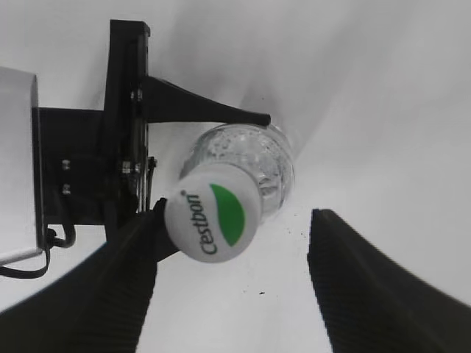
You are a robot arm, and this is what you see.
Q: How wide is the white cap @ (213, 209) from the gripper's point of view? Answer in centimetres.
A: 2.9 cm wide.
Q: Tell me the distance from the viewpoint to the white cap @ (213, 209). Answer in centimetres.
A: 11.3 cm.
